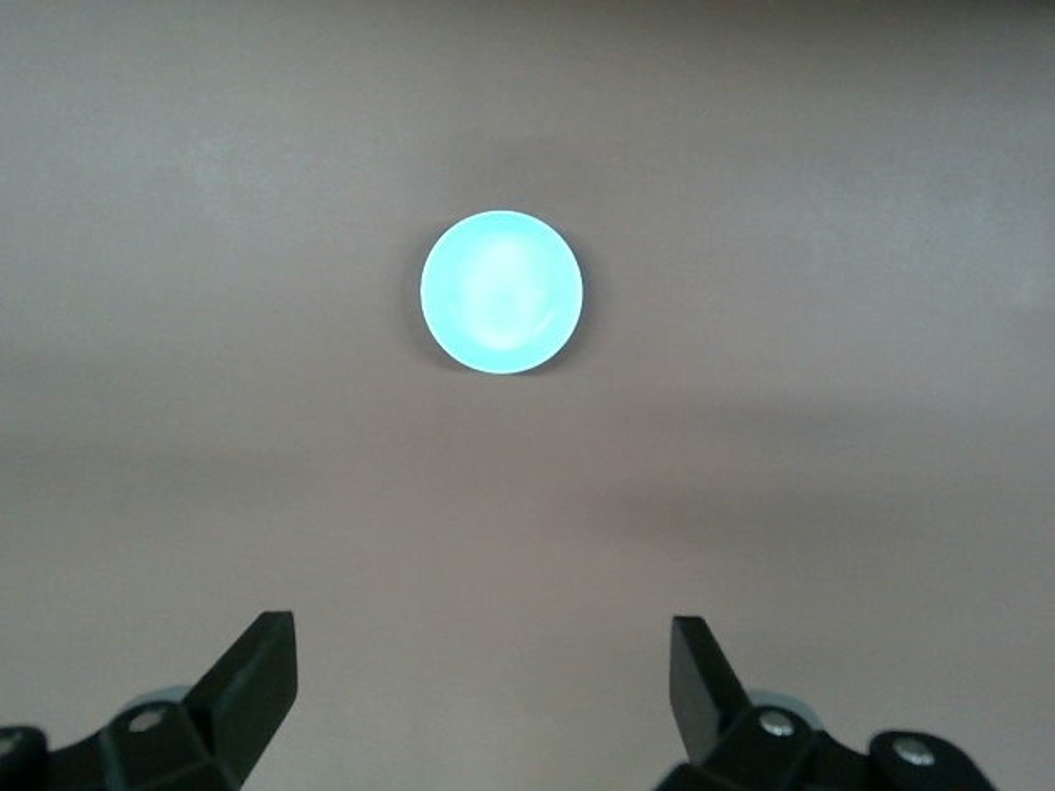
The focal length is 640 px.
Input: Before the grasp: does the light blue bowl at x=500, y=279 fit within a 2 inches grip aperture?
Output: no
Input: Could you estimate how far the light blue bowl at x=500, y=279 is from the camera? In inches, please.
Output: 19.9
